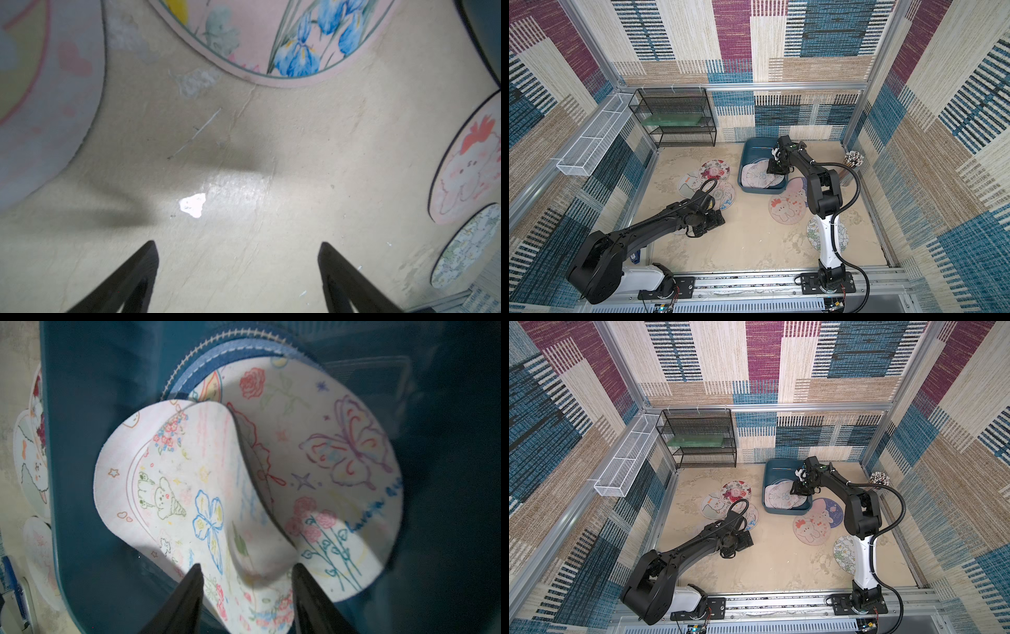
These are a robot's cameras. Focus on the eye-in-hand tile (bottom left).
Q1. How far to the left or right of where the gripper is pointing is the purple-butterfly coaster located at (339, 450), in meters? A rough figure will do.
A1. Looks like 0.06 m to the right.

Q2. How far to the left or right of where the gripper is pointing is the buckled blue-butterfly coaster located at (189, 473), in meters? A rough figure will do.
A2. Looks like 0.05 m to the left.

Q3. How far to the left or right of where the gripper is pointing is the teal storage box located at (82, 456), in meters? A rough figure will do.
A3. Looks like 0.14 m to the left.

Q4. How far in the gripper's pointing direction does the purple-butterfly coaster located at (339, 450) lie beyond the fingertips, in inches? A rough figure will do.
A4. It's 2 in.

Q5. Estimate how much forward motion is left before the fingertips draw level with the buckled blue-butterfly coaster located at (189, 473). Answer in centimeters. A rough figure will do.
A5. 7 cm forward.

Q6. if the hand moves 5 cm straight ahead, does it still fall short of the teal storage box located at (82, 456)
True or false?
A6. true

